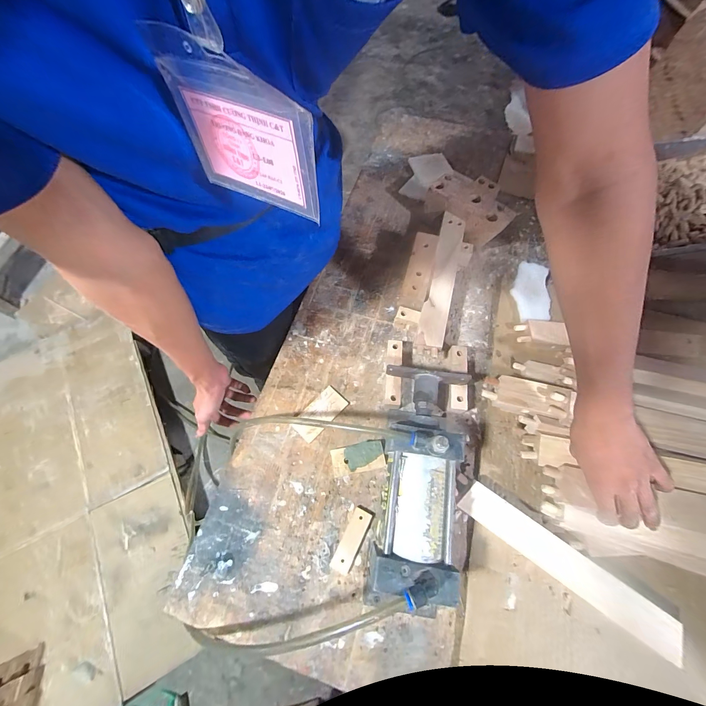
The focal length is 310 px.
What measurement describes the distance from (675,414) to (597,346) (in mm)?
281

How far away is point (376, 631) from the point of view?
0.406m

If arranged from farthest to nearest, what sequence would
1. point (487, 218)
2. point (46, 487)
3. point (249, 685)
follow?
point (46, 487) > point (249, 685) > point (487, 218)

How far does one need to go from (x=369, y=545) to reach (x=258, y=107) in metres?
0.498

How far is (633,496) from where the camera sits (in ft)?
1.141

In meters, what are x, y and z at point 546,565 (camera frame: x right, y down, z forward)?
(0.258, 0.283, 0.415)

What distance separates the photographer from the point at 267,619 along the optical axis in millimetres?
412

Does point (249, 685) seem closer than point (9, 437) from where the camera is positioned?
Yes

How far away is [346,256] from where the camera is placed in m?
0.636

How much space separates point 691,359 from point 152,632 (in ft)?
5.031

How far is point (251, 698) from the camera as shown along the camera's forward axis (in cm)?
94.8

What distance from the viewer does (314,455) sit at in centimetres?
49.0

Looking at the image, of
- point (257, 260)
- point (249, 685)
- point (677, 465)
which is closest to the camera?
point (257, 260)

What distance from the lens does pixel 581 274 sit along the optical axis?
0.878 feet

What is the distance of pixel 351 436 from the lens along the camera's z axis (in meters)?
0.498

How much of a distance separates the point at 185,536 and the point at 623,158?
1.301m

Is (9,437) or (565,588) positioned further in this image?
(9,437)

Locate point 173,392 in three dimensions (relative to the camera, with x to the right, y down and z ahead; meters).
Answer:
(-0.744, 0.163, 1.292)

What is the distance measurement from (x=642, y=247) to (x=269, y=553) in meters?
0.541

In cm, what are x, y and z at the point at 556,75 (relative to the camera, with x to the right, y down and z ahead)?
(12.2, -16.6, 18.6)

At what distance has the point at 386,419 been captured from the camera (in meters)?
0.509

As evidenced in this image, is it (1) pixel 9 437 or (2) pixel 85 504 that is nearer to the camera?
(2) pixel 85 504

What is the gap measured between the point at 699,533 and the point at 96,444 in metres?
1.531
